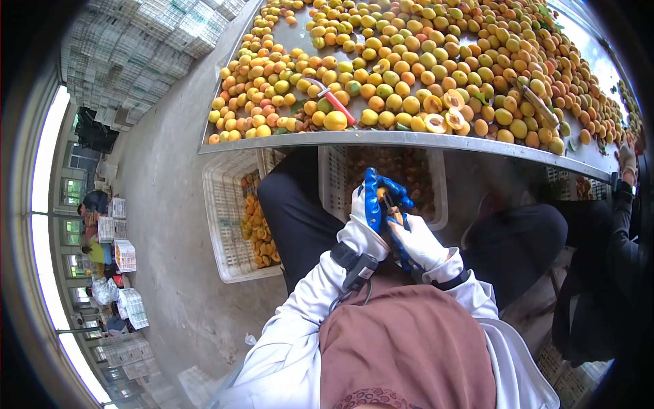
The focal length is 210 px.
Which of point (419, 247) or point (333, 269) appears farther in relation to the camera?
point (333, 269)

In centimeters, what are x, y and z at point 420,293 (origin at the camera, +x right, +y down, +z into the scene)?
(14.7, 15.3, 31.3)

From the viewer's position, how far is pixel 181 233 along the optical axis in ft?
4.123

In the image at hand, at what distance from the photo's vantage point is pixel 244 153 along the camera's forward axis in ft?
2.735

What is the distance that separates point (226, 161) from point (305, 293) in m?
0.719

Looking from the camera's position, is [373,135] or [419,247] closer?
[419,247]

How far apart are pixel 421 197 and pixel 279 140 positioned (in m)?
0.452

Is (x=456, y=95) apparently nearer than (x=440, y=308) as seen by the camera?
No

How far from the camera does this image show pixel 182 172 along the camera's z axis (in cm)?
129.5

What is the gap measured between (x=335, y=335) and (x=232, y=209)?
2.756ft

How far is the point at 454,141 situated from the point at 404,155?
0.428 metres

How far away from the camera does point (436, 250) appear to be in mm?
324

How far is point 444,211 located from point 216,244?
0.838m

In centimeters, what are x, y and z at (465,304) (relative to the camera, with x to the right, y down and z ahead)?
(22.3, 17.0, 27.5)

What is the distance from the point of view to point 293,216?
1.470 ft

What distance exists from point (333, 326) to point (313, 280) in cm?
12.1

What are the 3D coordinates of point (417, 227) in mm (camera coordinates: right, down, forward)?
(145, 41, 347)

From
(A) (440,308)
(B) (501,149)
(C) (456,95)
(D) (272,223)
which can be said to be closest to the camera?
(A) (440,308)

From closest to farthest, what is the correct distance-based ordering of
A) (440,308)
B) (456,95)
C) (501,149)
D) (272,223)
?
(440,308) < (501,149) < (456,95) < (272,223)

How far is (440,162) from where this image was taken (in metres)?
0.493

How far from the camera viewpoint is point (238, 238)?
35.11 inches

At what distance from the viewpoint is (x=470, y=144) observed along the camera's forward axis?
316 millimetres

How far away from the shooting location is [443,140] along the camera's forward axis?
13.20 inches
